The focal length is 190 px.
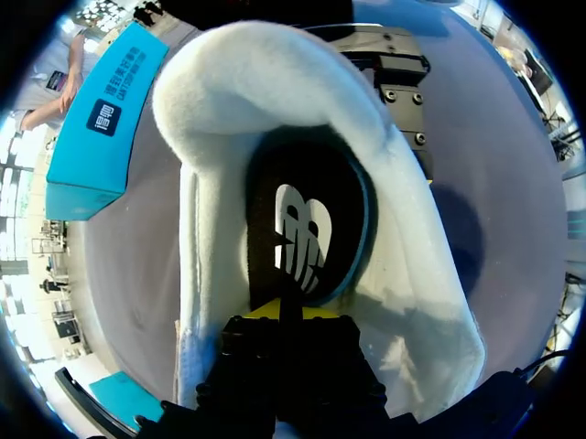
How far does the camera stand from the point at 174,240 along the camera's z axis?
6.59 inches

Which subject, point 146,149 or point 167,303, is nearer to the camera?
point 167,303

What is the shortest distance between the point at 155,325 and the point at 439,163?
0.34m

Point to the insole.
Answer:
(306, 219)

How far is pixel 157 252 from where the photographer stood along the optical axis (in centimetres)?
17.5

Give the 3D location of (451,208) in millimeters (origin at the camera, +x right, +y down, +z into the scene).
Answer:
(117, -11, 106)

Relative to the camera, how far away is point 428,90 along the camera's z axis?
0.11m

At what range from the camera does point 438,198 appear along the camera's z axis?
0.11 meters

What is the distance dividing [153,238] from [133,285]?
0.316ft

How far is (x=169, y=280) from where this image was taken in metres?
0.17

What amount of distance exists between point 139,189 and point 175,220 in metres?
0.09

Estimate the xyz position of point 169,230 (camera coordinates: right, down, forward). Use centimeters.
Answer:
(-12.4, 0.7, 17.0)

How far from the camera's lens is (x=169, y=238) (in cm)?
16.9

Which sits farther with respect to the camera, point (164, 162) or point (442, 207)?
point (164, 162)

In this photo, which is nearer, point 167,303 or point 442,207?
point 442,207

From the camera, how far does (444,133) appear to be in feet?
0.35

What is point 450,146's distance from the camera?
0.10 metres

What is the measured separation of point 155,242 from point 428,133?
0.28m
